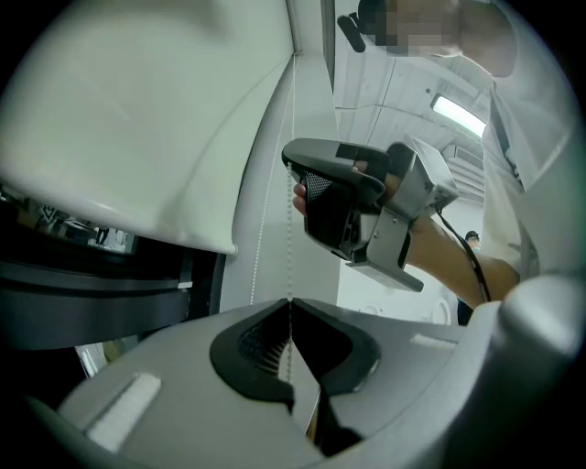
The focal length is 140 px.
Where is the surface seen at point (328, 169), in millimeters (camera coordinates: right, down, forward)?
(35, -60, 119)

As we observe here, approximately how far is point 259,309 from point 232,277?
0.669ft

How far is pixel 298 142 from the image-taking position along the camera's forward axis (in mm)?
128

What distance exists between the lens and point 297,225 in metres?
0.27

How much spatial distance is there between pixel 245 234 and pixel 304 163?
0.20m

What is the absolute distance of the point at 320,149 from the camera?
11.7 cm

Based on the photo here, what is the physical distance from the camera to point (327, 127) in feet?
1.06

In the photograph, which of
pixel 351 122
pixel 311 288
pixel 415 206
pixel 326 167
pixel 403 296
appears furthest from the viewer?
pixel 403 296

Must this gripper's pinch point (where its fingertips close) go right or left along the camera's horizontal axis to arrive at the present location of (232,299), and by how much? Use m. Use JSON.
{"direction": "left", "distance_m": 0.125}

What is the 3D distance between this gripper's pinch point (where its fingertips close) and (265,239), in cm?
17.9

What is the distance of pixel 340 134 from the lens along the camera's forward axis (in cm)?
162.8

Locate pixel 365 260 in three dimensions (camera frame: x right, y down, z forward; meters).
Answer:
(0.062, 0.023, 0.105)

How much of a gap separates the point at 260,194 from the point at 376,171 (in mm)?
244

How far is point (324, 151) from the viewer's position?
0.379 ft

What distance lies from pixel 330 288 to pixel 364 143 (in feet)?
7.43

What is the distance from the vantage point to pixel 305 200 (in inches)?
6.59

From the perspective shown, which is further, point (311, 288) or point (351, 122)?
point (351, 122)

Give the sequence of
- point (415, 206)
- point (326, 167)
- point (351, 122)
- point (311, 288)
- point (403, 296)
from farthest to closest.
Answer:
1. point (403, 296)
2. point (351, 122)
3. point (311, 288)
4. point (326, 167)
5. point (415, 206)

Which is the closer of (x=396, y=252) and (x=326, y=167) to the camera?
(x=396, y=252)

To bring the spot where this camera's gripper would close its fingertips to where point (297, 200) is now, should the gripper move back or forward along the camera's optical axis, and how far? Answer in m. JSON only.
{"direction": "forward", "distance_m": 0.059}

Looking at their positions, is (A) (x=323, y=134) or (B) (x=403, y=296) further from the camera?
(B) (x=403, y=296)

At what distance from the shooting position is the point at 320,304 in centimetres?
9.4

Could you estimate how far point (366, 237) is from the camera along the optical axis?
0.10 meters

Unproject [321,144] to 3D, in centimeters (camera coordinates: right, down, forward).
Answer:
(3.0, -8.5, 11.7)

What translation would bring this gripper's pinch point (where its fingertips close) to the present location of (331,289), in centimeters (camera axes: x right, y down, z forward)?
(6.4, 4.6, 11.6)

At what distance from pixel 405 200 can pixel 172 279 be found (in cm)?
33.0
